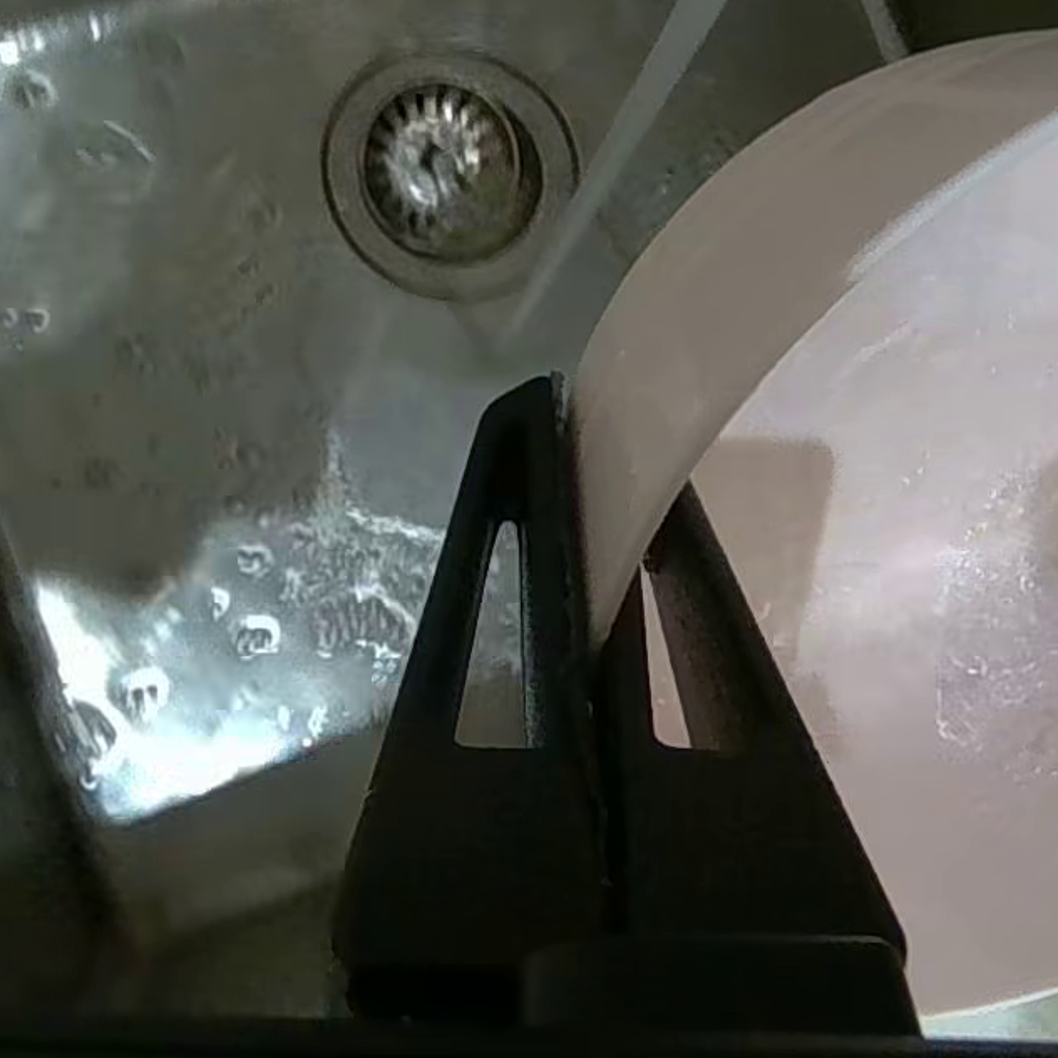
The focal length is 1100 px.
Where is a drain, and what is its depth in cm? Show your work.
Location: (447, 143)
Edge pixels: (388, 277), (498, 64)
Size in pixels = sqrt((498 - 388)^2 + (277 - 64)^2) = 240 px
Physical size: about 11.5 cm
Depth = focal length * physical size / size in pixels = 1100 * 11.5 / 240 = 52.7 cm
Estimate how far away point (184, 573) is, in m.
0.456
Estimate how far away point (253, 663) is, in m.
0.454
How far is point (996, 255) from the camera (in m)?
0.154
